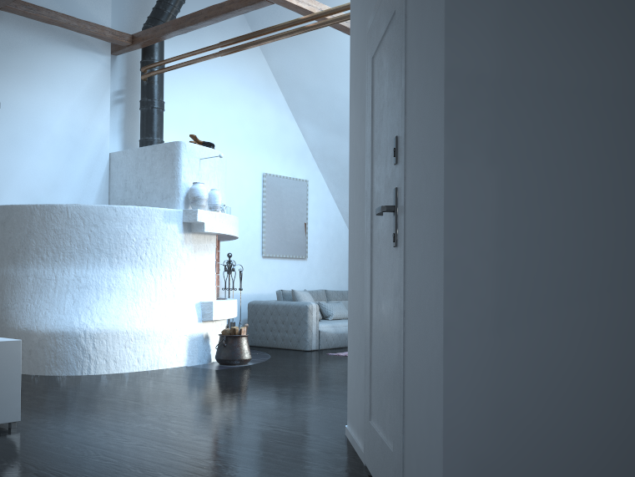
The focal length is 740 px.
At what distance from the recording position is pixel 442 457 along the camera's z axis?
197 centimetres

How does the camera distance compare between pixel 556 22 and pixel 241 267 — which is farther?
pixel 241 267

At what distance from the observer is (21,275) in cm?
701

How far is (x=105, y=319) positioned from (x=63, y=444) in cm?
307

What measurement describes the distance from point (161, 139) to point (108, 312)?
2.53 meters

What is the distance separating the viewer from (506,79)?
1.92 meters

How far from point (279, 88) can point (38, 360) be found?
5.77m

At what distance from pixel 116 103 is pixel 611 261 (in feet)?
25.4

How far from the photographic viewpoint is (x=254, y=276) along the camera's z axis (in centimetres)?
1035

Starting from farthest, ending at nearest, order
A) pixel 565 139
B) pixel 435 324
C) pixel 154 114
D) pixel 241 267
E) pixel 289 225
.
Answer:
pixel 289 225 → pixel 241 267 → pixel 154 114 → pixel 435 324 → pixel 565 139

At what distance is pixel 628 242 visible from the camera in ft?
5.59

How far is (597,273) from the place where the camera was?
1742 mm

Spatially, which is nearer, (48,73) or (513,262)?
(513,262)

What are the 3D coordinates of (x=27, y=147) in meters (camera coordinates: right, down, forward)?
(-2.99, -0.94, 7.57)

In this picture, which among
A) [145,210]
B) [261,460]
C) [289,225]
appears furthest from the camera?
[289,225]

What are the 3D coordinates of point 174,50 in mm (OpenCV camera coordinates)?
(-1804, -2368, 9383)

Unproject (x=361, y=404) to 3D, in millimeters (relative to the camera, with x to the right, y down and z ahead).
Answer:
(217, 818, 3624)

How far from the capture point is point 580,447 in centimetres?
174

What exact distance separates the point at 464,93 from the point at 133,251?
5.67 m

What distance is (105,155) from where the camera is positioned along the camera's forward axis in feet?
27.2

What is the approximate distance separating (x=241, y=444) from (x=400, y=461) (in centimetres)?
148

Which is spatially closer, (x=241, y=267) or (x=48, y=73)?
(x=48, y=73)

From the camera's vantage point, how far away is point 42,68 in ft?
25.4
